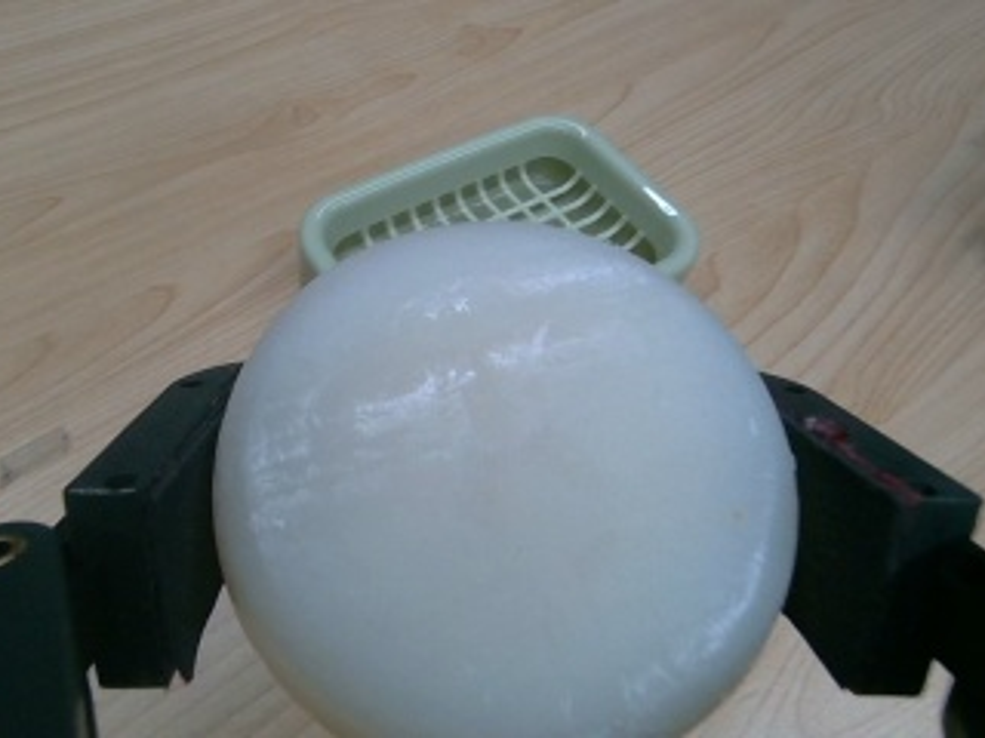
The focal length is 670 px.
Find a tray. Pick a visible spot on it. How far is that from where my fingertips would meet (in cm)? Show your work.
Where the fingertips would meet: pixel (476, 407), depth ≈ 11.2 cm
Tray: pixel (503, 192), depth ≈ 24.8 cm
Forward = object depth − fingertip depth = 24.8 − 11.2 = 13.6 cm
Right of the fingertips ≈ 2.3 cm
Down from the fingertips ≈ -7.2 cm
Total distance = √(forward² + right² + down²) = √(13.6² + 2.3² + (-7.2)²) = 15.6 cm
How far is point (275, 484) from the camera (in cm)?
7.1
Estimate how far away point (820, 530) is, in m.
0.075
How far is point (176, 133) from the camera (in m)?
0.277
